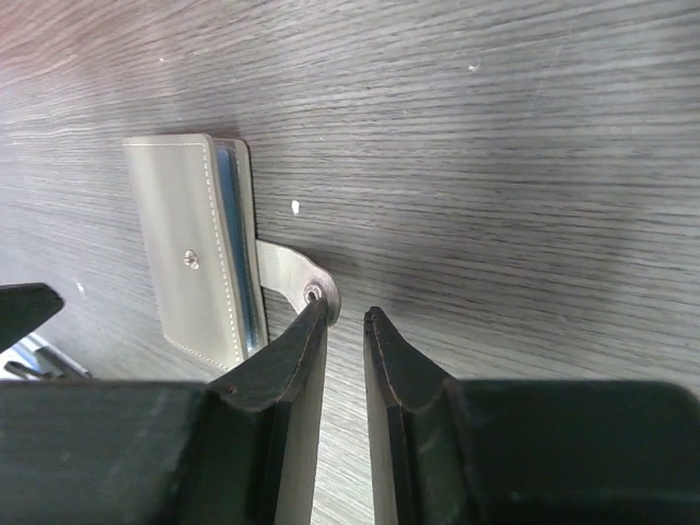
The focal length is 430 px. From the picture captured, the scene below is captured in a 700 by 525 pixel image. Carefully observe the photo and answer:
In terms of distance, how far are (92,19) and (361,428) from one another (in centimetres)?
23.7

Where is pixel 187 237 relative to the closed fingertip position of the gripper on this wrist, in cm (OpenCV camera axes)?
(-6.7, -2.8, 3.3)

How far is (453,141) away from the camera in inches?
4.65

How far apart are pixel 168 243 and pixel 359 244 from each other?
3.81 inches

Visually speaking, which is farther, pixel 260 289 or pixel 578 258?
pixel 260 289

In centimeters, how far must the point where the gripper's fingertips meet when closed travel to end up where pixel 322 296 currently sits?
1.1

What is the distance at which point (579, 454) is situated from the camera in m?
0.031

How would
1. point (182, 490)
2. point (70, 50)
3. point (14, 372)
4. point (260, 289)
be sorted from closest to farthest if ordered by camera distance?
point (182, 490) < point (260, 289) < point (70, 50) < point (14, 372)

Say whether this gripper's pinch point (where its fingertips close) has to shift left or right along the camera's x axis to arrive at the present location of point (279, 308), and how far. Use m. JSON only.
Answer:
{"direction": "left", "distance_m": 0.029}

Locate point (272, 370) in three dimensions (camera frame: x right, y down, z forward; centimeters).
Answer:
(-1.6, 2.2, 8.6)

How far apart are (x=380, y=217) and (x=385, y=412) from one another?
0.084m

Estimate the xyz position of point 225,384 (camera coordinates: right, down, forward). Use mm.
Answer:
(-23, 22, 78)

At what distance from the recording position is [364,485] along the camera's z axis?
0.631ft

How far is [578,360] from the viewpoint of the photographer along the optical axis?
0.379 ft

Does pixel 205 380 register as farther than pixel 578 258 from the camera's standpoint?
Yes

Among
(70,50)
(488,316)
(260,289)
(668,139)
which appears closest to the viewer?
(668,139)

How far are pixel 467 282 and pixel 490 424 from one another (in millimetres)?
99

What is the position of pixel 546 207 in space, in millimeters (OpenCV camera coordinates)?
(49, -14, 108)

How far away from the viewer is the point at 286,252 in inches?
6.82

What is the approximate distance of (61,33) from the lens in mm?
236

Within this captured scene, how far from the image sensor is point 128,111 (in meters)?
0.219

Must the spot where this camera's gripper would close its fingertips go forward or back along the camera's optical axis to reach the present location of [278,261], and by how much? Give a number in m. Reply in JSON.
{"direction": "forward", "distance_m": 0.028}

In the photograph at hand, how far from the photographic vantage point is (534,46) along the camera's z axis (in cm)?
9.9

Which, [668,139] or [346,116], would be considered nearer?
[668,139]

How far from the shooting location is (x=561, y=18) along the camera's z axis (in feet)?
0.309

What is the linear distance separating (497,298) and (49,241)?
384 mm
